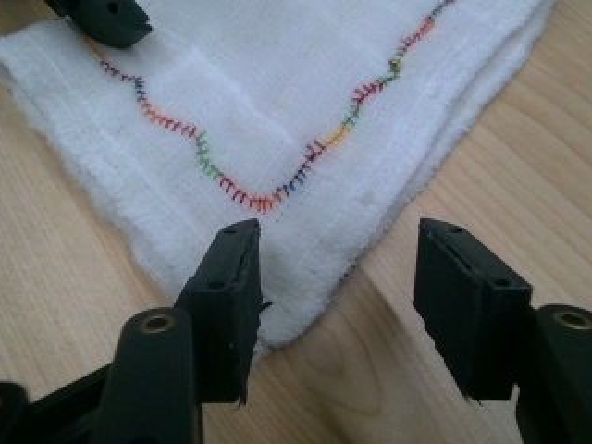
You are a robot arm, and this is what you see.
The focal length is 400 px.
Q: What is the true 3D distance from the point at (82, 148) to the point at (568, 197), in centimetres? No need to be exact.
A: 16cm
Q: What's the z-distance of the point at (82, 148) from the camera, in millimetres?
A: 120mm
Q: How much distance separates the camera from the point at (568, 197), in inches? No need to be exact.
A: 5in
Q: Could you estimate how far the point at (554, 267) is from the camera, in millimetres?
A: 127mm
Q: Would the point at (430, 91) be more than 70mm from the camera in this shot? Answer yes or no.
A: yes
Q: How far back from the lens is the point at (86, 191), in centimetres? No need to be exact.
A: 12cm
